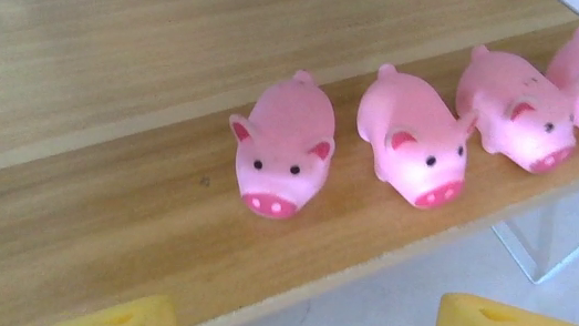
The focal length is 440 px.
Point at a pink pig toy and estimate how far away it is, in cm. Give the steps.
Position in the image: (285, 139)
Endpoints: (238, 182), (333, 112)
Apparent size = sqrt((333 - 238)^2 + (182 - 112)^2) = 118 px
True size ≈ 3.9 cm
Depth = focal length * true size / apparent size = 440 * 3.9 / 118 = 14.5 cm
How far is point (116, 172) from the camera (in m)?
0.153
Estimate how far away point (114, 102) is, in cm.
17.4
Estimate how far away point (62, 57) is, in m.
0.191
